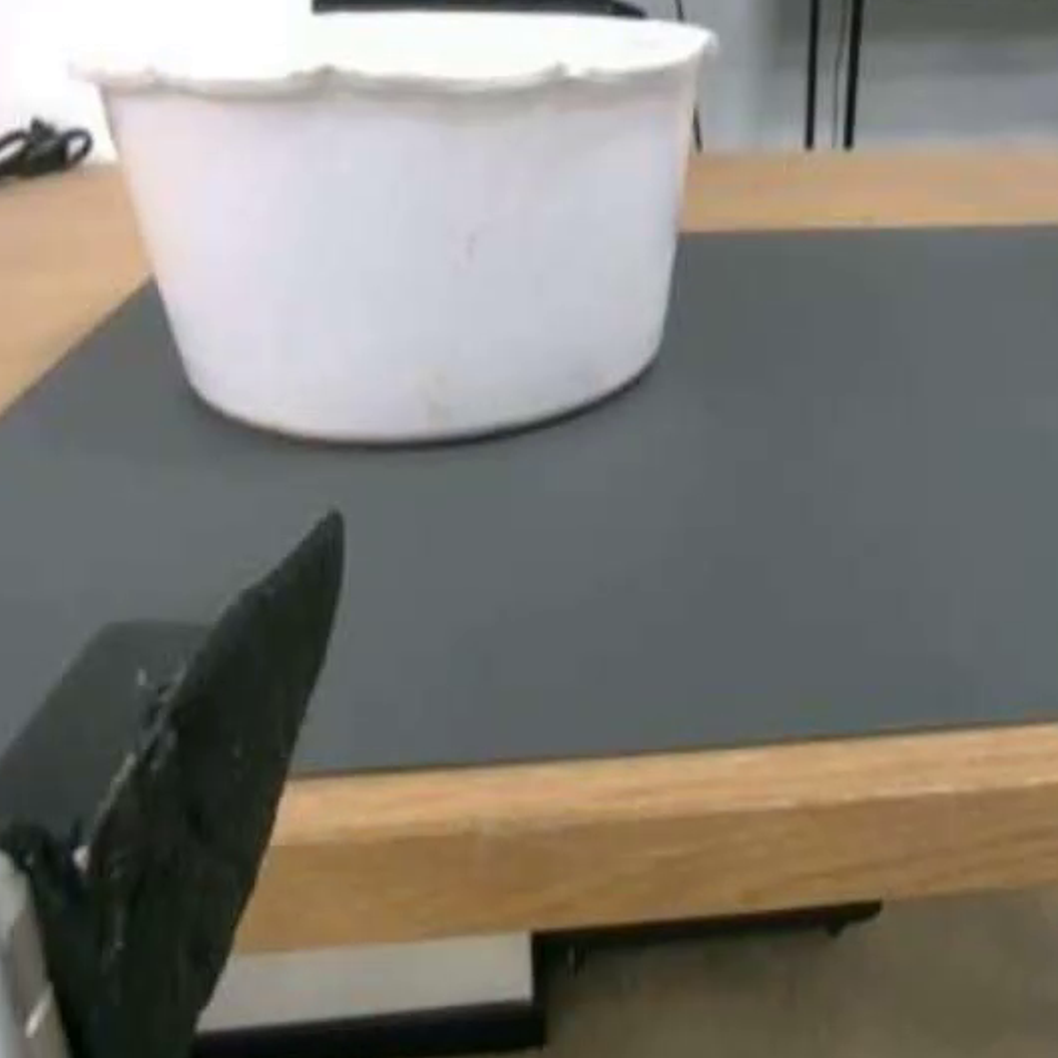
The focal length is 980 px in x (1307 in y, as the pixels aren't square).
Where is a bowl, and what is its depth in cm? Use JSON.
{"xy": [399, 223], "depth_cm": 30.0}
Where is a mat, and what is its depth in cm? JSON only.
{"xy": [920, 455], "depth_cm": 34.1}
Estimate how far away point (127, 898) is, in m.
0.085
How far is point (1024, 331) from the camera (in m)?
0.440
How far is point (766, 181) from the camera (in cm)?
71.1
